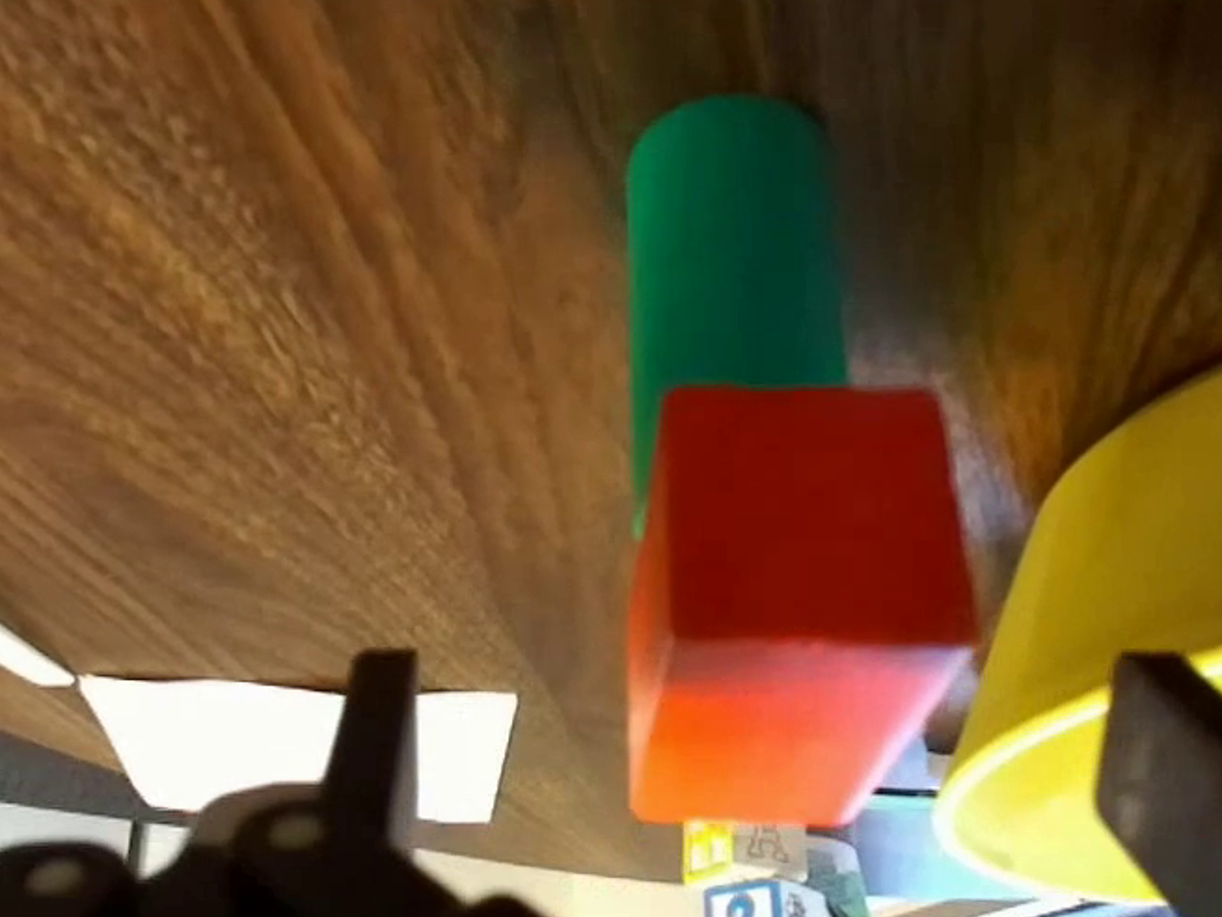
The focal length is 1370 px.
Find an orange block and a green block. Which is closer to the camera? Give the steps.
Orange block: pixel (801, 537), depth: about 14.4 cm
Green block: pixel (736, 256), depth: about 17.4 cm
Compare the depths: 14.4 < 17.4
Closer to the camera: orange block
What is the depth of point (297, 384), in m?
0.25
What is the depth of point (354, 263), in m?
0.22
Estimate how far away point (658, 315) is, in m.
0.18
